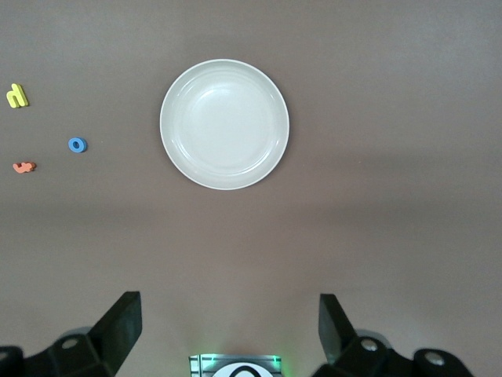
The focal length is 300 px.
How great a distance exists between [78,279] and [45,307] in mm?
108

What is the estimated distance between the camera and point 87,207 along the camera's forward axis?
53.7 centimetres

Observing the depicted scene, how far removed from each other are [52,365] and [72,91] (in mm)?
483

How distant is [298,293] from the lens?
0.593 m

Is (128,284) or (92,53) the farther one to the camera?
(128,284)

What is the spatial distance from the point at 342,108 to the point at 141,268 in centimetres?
46.3

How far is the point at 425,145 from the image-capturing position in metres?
0.494

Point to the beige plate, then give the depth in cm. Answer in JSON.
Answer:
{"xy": [223, 124], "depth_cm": 48.3}

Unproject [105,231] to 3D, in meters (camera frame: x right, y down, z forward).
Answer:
(-0.269, 0.077, 0.553)

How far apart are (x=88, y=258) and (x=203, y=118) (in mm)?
351

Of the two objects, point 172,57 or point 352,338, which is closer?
point 352,338

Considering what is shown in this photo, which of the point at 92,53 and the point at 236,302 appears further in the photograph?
the point at 236,302

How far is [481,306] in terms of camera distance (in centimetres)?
59.8

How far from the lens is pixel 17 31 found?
0.444m

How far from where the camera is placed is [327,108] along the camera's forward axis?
0.476 meters

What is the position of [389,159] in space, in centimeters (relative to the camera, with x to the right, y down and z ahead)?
(22.6, -5.1, 50.2)

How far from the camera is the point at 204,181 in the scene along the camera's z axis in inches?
19.74

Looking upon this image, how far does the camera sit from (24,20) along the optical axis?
0.439 meters
